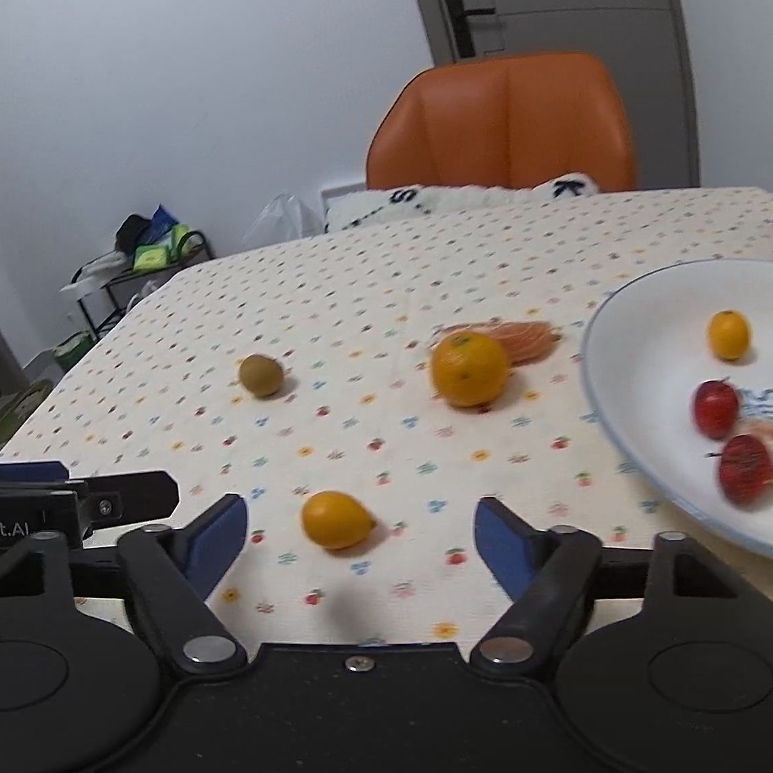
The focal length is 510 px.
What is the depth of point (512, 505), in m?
0.196
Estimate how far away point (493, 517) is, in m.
0.116
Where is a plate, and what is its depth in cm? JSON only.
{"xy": [647, 355], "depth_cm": 22.0}
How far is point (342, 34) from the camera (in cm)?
139.4
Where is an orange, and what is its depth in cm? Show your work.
Pixel: (470, 365)
Endpoints: (431, 376), (509, 360)
Apparent size = √((509 - 431)² + (376 - 360)²) = 80 px
Actual size ≈ 3.9 cm
Distance = focal length × actual size / apparent size = 510 × 3.9 / 80 = 24.9 cm
